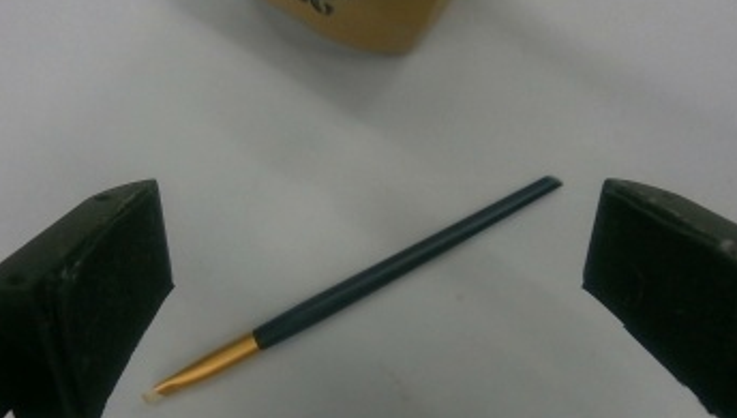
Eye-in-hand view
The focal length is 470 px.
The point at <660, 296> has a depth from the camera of 7.7cm.
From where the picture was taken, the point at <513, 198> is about 15.3cm away.
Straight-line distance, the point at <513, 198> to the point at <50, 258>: 12.8cm.
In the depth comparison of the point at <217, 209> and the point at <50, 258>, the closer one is the point at <50, 258>.
